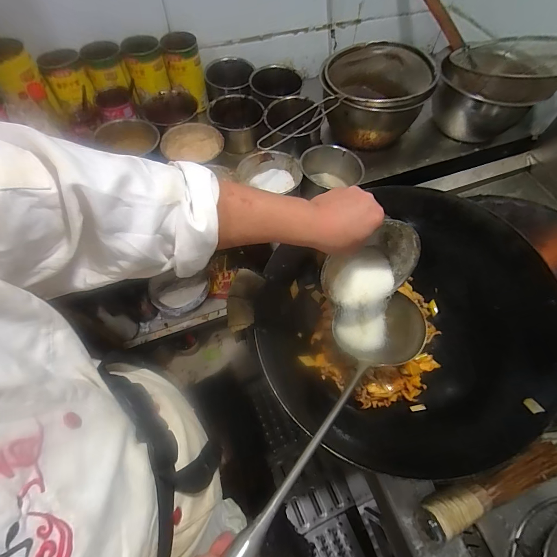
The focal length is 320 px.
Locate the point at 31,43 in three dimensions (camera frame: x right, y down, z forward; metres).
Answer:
(-0.872, -0.832, 1.137)

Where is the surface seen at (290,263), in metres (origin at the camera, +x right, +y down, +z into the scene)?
(0.023, -0.027, 0.594)

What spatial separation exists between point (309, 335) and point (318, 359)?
1.79 inches

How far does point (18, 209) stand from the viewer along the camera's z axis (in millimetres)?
226

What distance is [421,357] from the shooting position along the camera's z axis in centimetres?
58.5

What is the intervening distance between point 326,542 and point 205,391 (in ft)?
2.268

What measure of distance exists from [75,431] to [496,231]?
64.2 cm

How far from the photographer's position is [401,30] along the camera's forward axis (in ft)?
3.731

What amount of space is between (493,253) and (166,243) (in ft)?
1.780

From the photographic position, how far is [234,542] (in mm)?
265

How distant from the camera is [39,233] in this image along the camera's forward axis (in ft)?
0.798

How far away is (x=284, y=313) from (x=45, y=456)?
1.324 feet

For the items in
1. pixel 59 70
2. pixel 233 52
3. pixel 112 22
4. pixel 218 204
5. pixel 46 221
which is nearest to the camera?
pixel 46 221

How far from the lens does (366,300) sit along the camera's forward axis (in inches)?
20.34

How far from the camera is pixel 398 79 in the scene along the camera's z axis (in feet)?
3.051

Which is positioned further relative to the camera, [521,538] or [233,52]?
[233,52]

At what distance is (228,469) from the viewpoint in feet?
4.037

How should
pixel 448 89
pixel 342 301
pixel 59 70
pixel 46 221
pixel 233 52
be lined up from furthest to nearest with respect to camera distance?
1. pixel 233 52
2. pixel 448 89
3. pixel 59 70
4. pixel 342 301
5. pixel 46 221

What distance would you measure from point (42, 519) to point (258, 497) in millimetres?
1193

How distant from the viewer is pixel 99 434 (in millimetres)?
250

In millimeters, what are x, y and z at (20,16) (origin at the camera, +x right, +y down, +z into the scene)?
(-819, -832, 1023)

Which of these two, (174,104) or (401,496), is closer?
(401,496)

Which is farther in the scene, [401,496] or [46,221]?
[401,496]
